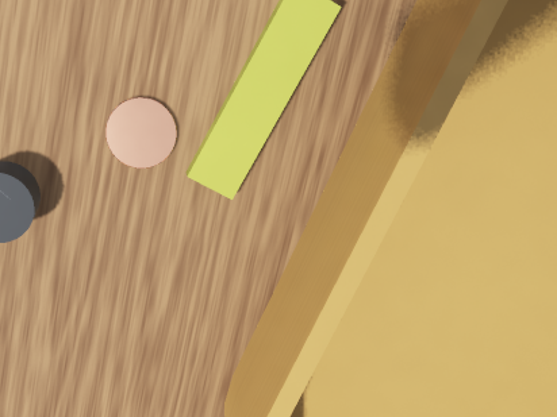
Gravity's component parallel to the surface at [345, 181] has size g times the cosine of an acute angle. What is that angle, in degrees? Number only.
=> 0
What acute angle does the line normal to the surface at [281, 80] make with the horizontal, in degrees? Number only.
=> 90
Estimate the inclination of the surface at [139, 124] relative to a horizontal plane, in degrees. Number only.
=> 0
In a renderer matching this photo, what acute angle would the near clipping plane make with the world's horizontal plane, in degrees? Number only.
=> 18
